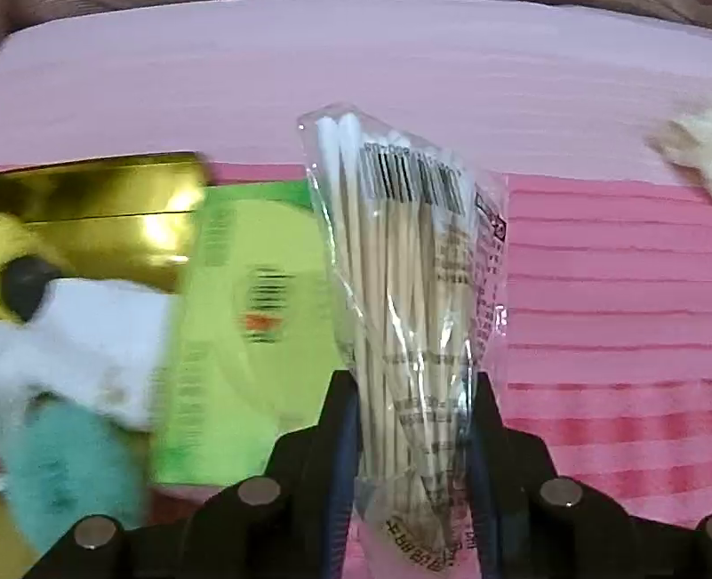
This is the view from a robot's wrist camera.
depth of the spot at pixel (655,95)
34.1 cm
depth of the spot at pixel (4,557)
20.3 cm
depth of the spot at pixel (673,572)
6.2 cm
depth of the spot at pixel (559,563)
6.7 cm
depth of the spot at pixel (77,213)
30.3 cm
